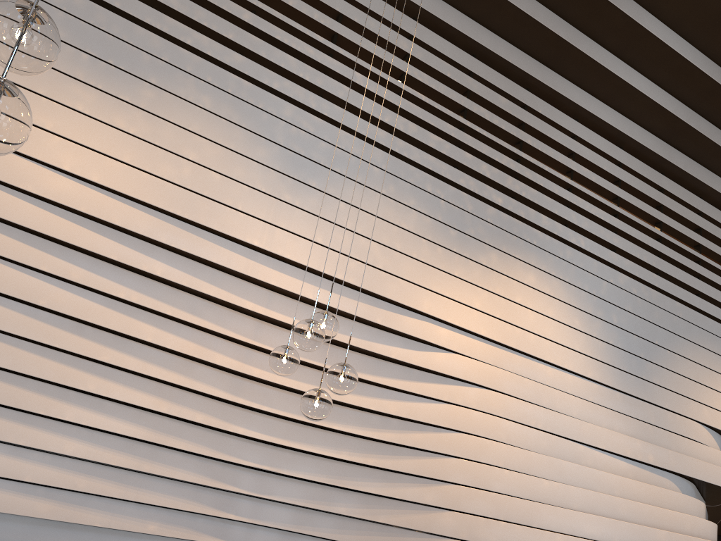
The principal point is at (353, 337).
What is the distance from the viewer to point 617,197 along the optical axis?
5689 millimetres

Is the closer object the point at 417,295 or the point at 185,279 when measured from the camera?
the point at 185,279

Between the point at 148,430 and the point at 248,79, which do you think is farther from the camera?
the point at 248,79

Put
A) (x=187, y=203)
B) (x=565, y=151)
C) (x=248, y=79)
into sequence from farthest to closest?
(x=565, y=151) → (x=248, y=79) → (x=187, y=203)

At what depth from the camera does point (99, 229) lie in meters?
3.46

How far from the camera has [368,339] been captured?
166 inches

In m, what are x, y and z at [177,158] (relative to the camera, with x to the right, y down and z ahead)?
(-1.04, -1.05, 3.66)

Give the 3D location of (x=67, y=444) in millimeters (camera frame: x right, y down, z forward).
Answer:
(-1611, 603, 3496)

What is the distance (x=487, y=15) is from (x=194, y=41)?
8.02 feet

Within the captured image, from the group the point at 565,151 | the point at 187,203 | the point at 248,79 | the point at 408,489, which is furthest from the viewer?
the point at 565,151

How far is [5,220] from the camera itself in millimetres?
3236

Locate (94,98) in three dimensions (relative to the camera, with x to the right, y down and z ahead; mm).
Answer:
(-1451, -1342, 3482)

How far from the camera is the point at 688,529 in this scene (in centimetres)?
476

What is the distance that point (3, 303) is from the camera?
3245mm

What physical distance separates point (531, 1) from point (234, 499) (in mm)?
4407

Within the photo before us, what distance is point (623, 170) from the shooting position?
5756 millimetres

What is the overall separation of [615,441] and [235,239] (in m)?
3.39

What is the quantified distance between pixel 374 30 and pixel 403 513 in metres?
3.53

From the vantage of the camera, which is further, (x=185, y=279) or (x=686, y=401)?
(x=686, y=401)

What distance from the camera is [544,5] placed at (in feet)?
16.3

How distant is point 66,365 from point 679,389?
499cm

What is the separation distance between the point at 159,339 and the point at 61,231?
79 centimetres

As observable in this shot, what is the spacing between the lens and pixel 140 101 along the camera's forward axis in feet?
11.8
